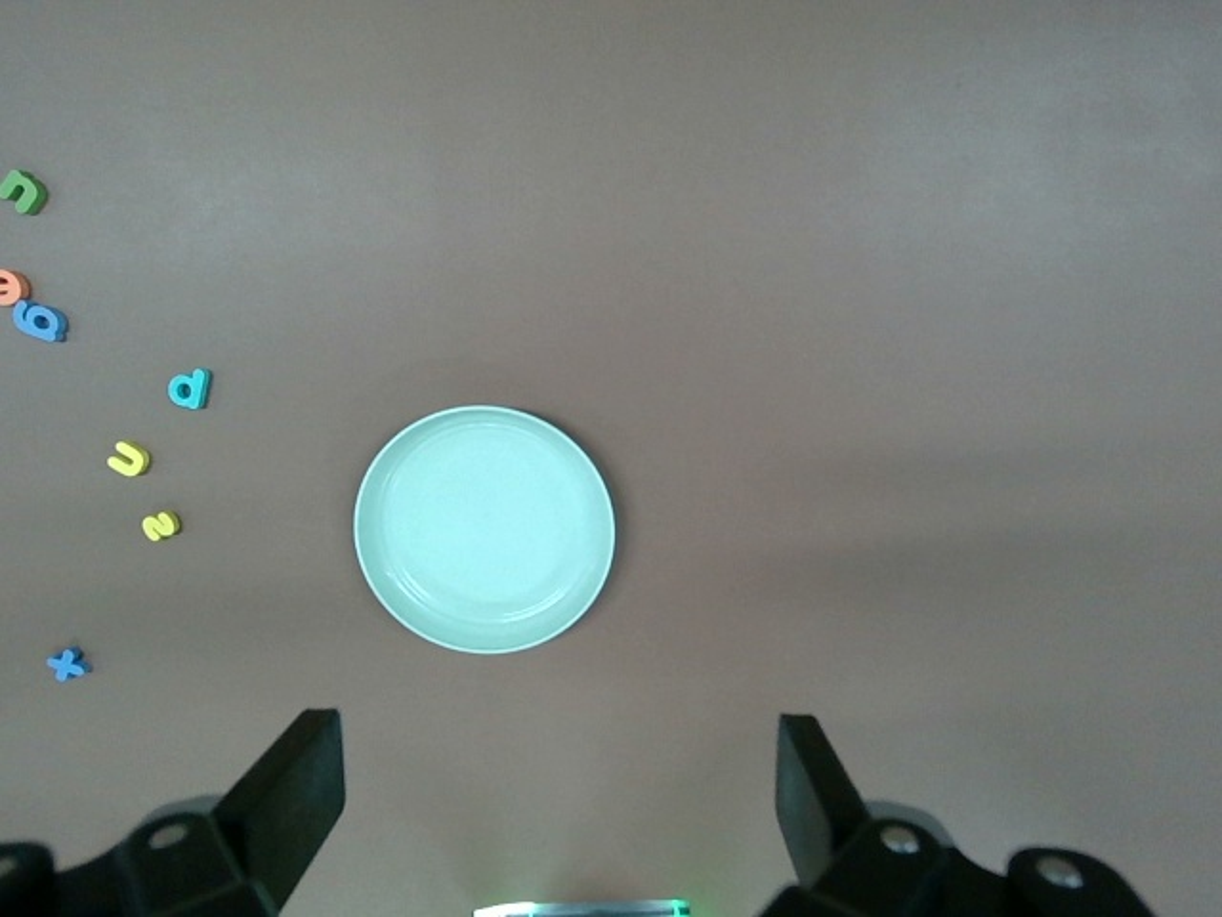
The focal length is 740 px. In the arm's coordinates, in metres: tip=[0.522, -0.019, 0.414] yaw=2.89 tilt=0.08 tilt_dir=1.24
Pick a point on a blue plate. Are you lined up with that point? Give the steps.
Blue plate: pixel (485, 520)
Where the gripper would land: (599, 435)
Gap right in the picture ≈ -0.091 m
Gap up in the picture ≈ -0.066 m
Picture right, in the arm's axes = (cos(yaw), sin(yaw)) = (cos(2.89), sin(2.89)) = (-0.969, 0.249)
Picture up, in the arm's axes = (-sin(yaw), cos(yaw)) = (-0.249, -0.969)
Move = gap right × picture right + gap up × picture up = -0.091 × (-0.969, 0.249) + (-0.066) × (-0.249, -0.969) = (0.105, 0.041) m
Goal = tip + move = (0.522, -0.019) + (0.105, 0.041) = (0.627, 0.022) m
Length of the move = √(0.105² + 0.041²) = 0.113 m
Lined up (within 0.02 m)? 0.113 ≥ 0.02, so no
